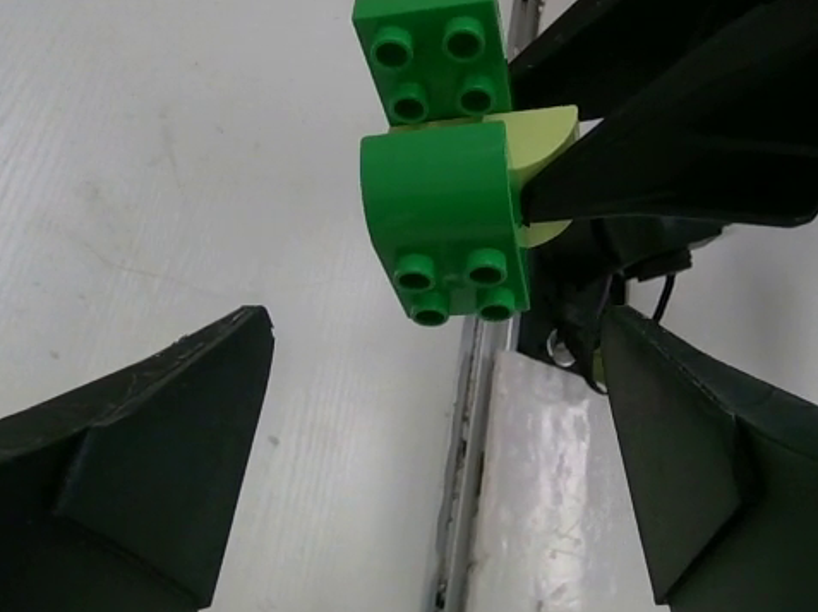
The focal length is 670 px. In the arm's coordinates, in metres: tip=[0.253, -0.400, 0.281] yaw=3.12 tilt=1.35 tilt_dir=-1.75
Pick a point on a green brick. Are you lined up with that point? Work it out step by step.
Green brick: pixel (431, 38)
Going straight down, the gripper lands at: (419, 325)
Offset right in the image ≈ -0.014 m
Offset up in the image ≈ 0.056 m
Image right, in the arm's axes = (cos(yaw), sin(yaw)) = (cos(3.12), sin(3.12)) = (-1.000, 0.022)
Image up, in the arm's axes = (-sin(yaw), cos(yaw)) = (-0.022, -1.000)
Move = offset right × image right + offset up × image up = -0.014 × (-1.000, 0.022) + 0.056 × (-0.022, -1.000) = (0.013, -0.056) m
Goal = tip + move = (0.253, -0.400) + (0.013, -0.056) = (0.266, -0.456) m
Distance to move = √(0.013² + (-0.056)²) = 0.057 m
Lined up (within 0.02 m)? 0.057 ≥ 0.02, so no
